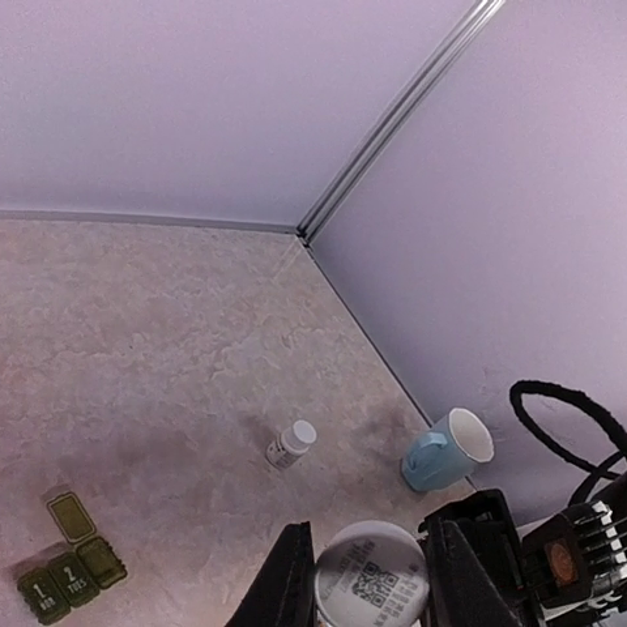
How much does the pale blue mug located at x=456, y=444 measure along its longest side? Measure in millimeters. 127 mm or so.
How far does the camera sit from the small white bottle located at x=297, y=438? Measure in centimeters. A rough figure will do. It's about 46 cm away.
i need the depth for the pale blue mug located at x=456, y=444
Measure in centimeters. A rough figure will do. Depth: 53 cm.
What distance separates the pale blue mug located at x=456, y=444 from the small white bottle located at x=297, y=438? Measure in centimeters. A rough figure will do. About 19 cm.
